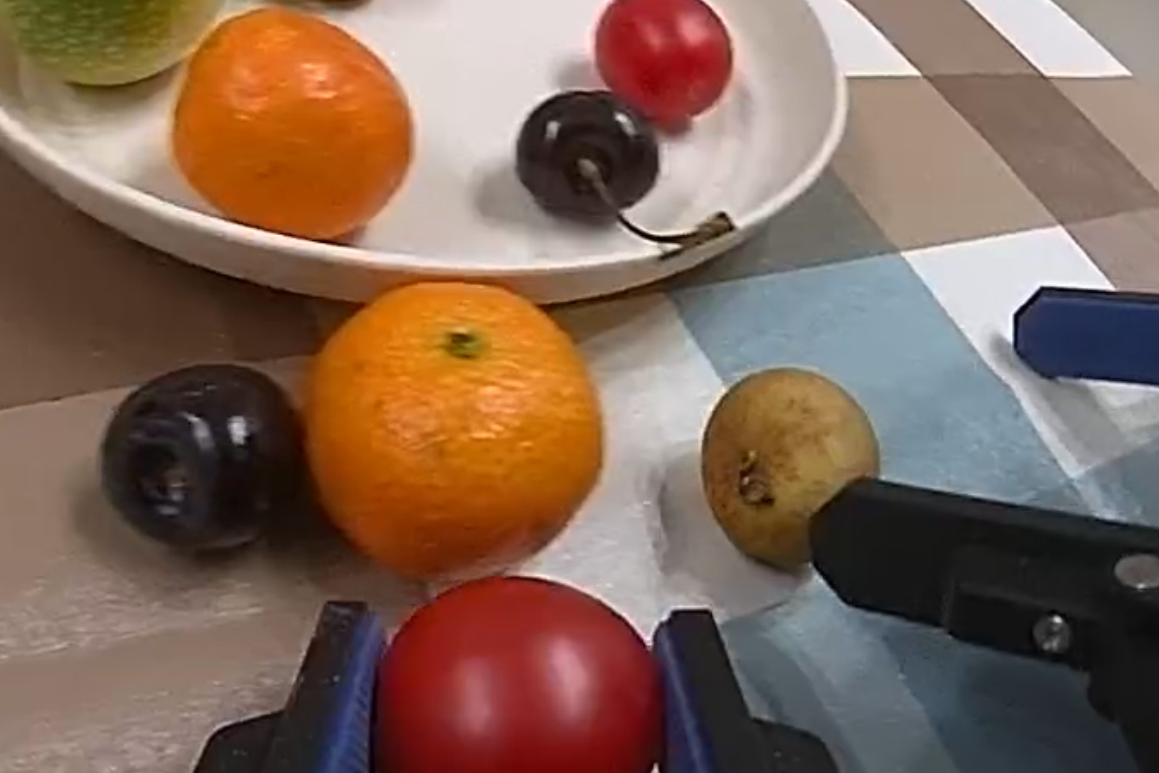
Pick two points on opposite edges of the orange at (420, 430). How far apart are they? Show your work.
Actual size ≈ 3.8 cm
Opposite edges: (307, 448), (599, 404)
Size in the image = √((599 − 307)² + (448 − 404)²) = 295 px
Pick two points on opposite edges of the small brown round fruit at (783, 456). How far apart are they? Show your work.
Actual size ≈ 2.8 cm
Opposite edges: (725, 531), (837, 387)
Size in the image = √((837 − 725)² + (531 − 387)²) = 182 px
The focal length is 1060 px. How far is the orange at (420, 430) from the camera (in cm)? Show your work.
Depth = focal length × actual size / size in the image = 1060 × 3.8 / 295 = 13.7 cm
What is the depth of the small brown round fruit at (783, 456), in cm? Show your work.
Depth = focal length × actual size / size in the image = 1060 × 2.8 / 182 = 16.3 cm
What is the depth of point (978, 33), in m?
0.322
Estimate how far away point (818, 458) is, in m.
0.151
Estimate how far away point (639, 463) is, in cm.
17.2
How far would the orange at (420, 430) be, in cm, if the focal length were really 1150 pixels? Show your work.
Depth = focal length × actual size / size in the image = 1150 × 3.8 / 295 = 14.8 cm
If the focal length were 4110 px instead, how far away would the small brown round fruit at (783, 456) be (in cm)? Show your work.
Depth = focal length × actual size / size in the image = 4110 × 2.8 / 182 = 63.2 cm
